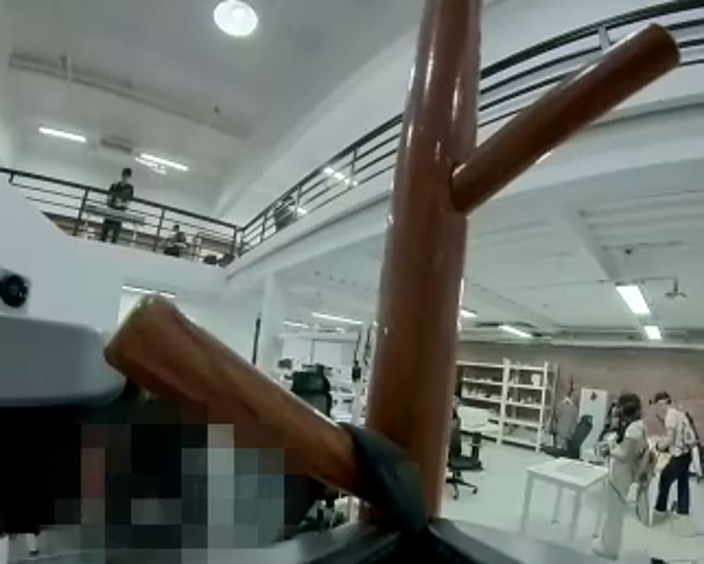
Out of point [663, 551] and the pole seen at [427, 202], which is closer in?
pole seen at [427, 202]
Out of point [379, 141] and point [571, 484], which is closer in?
point [571, 484]
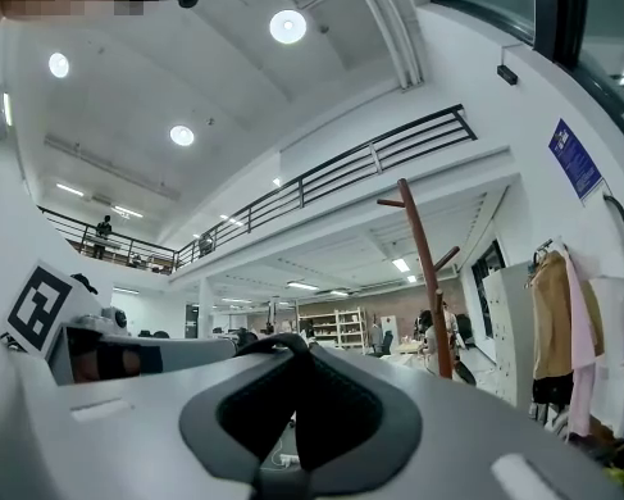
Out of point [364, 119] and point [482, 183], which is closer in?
point [482, 183]
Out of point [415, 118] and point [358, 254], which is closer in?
point [415, 118]
